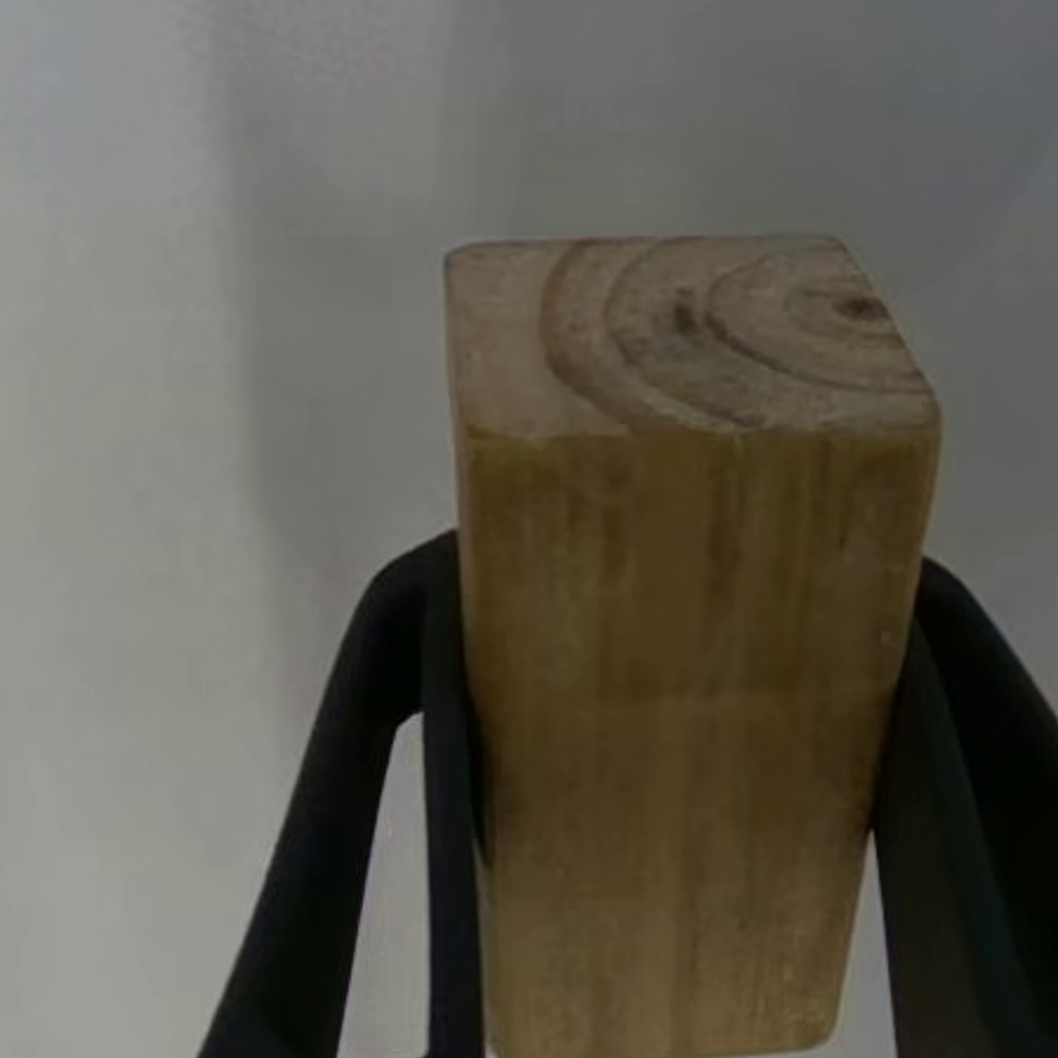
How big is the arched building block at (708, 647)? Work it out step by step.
True size ~ 6.3 cm
Edge pixels: (686, 239), (731, 1057)
Size in the image = sqrt((731 - 686)**2 + (1057 - 239)**2) = 819 px
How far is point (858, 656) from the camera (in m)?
0.099
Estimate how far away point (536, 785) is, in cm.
10.4
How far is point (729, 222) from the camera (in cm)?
12.8
